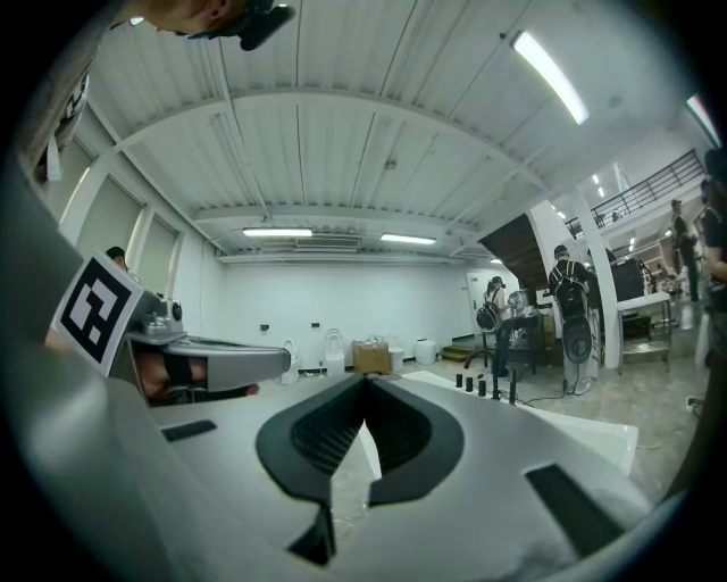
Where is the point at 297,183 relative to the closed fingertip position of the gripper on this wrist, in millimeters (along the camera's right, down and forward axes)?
(-875, -1406, 1854)

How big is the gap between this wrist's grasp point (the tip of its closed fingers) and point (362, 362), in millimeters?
3098

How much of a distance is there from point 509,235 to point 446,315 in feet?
8.07

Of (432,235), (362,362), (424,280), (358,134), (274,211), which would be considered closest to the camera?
(358,134)

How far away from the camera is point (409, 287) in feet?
13.79

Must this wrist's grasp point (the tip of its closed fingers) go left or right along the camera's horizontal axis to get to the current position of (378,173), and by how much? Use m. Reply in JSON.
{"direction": "right", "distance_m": 0.186}

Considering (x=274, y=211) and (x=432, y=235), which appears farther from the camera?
(x=432, y=235)

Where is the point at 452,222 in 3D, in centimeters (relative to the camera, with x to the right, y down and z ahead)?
(152.3, -112.3, 267.9)

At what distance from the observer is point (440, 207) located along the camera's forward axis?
2.63 metres

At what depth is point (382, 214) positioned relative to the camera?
2.65 meters

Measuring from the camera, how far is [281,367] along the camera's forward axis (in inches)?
6.13

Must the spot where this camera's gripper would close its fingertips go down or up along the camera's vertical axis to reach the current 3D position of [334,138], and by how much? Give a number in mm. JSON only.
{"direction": "up", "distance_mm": 1576}

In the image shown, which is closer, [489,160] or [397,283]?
[489,160]

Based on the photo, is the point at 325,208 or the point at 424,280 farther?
the point at 424,280

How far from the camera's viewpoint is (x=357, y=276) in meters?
3.96

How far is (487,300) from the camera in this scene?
220.2 centimetres

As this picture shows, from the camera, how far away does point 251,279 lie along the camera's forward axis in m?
3.42

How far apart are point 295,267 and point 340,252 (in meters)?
1.08

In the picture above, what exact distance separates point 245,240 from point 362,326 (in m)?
3.13

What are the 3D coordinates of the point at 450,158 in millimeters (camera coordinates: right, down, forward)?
(1041, -1561, 1668)

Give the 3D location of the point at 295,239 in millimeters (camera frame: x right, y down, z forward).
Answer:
(-1424, -992, 3352)

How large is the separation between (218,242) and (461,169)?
14.289 feet

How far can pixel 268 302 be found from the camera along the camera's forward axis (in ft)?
11.18

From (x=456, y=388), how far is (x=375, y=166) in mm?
2324

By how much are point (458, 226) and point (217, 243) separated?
4763 mm

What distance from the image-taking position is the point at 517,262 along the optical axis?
10.925 ft

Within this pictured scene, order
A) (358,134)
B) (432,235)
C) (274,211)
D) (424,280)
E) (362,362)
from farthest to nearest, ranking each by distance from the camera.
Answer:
(424,280) > (432,235) > (362,362) > (274,211) > (358,134)
